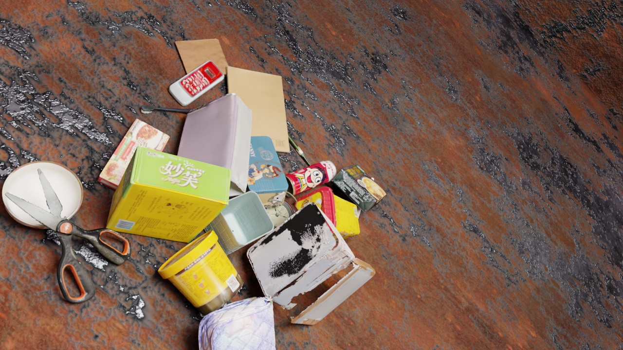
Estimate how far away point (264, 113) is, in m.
1.077
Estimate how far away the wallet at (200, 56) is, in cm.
107.1
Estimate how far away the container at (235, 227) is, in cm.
88.1
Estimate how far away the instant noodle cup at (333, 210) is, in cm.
102.1
